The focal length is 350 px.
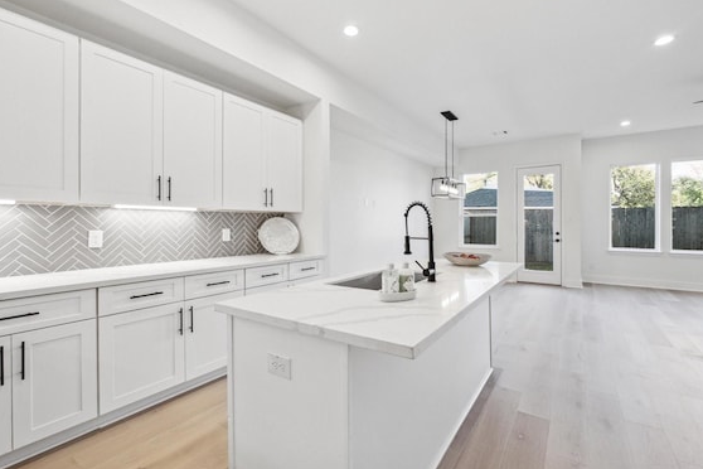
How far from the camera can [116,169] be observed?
7.48 ft

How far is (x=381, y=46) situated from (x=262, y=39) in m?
1.09

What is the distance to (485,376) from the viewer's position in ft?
8.58

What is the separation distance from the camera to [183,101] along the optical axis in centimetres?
265

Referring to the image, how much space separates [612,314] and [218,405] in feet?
15.7

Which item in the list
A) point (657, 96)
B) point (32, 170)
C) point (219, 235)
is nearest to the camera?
point (32, 170)

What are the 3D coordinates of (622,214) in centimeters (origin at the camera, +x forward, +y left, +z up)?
(639, -509, 36)

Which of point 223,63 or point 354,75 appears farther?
point 354,75

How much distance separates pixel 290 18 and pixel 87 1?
4.46 ft

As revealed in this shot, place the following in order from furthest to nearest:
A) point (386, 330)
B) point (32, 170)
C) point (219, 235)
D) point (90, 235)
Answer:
point (219, 235) → point (90, 235) → point (32, 170) → point (386, 330)

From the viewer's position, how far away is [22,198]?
6.27ft

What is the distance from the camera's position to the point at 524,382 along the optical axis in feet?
8.54

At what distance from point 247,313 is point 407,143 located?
15.2ft

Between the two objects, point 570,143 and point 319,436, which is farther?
point 570,143

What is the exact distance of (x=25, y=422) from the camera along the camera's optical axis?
1.75 metres

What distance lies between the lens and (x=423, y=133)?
581cm

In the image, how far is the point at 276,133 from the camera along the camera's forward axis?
11.2 ft

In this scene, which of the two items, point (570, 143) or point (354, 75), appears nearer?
point (354, 75)

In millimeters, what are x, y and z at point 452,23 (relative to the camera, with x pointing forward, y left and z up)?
(2896, -851, 1765)

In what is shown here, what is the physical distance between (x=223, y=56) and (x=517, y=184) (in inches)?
235

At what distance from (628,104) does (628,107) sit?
0.62 feet

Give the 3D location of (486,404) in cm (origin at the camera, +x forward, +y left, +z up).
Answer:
(230, -91, -114)

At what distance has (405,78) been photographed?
13.0ft
